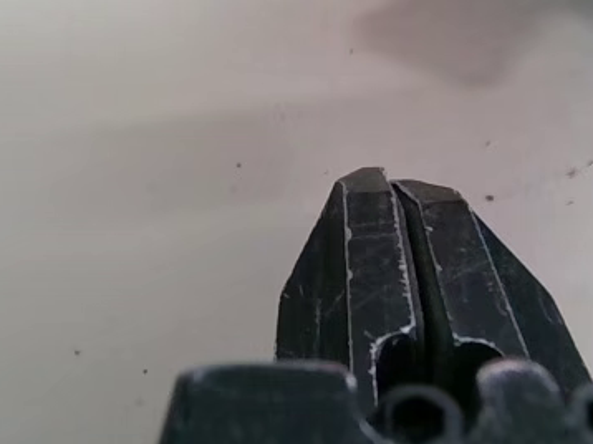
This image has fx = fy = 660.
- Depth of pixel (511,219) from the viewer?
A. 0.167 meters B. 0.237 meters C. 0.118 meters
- C
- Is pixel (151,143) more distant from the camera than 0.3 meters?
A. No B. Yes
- A
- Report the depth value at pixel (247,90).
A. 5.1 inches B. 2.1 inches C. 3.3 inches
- A
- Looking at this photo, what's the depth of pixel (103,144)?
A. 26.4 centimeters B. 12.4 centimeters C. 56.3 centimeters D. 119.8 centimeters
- B
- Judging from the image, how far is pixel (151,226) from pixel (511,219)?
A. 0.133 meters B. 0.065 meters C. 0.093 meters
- B
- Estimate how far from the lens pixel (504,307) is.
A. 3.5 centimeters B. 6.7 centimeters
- B
